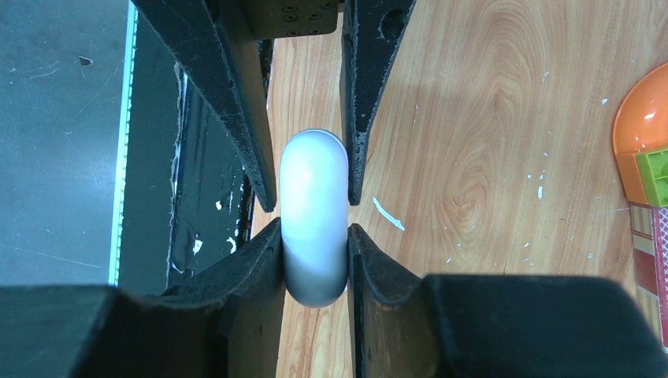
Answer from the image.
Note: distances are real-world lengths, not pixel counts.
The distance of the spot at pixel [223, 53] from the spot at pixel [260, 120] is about 3.8 cm.
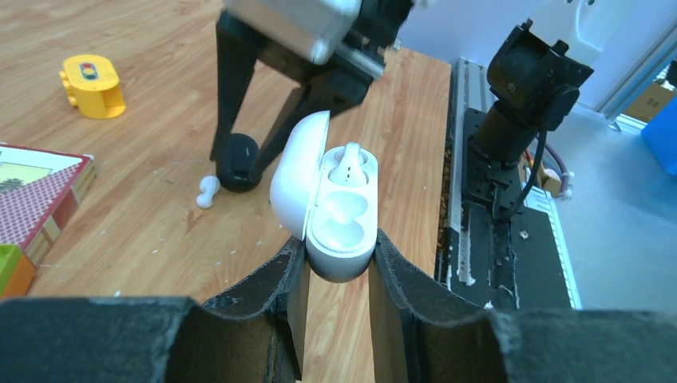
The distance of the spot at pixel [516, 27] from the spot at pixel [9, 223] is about 45.2 cm.
